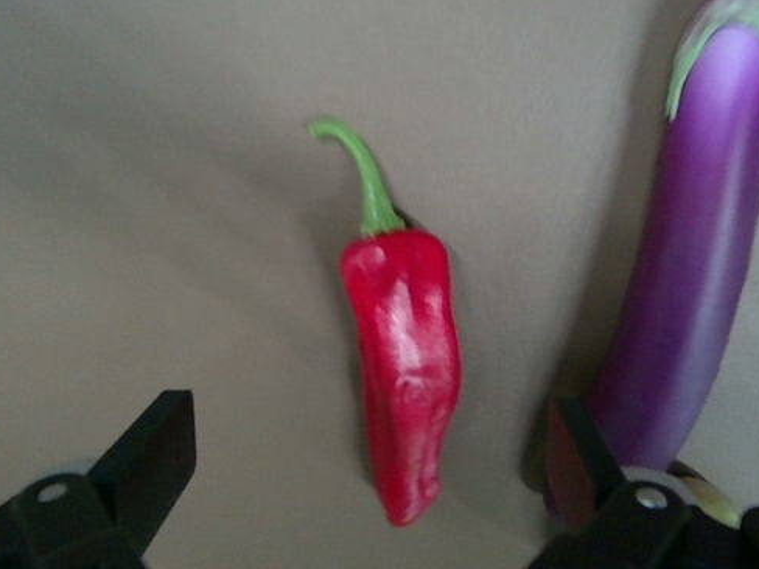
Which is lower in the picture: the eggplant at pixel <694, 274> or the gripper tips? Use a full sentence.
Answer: The gripper tips are lower in the picture.
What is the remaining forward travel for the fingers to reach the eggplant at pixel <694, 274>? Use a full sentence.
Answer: The approach depth from the fingertips to the eggplant at pixel <694, 274> is about 6.0 centimeters.
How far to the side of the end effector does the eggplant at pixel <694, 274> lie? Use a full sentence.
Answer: Lining my fingers up with the eggplant at pixel <694, 274> takes a sideways move of 11.5 centimeters to the right.
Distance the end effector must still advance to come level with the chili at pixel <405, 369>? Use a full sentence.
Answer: The remaining forward travel before the fingers are even with the chili at pixel <405, 369> is 6.2 centimeters.
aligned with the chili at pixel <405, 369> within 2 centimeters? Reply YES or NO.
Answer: YES
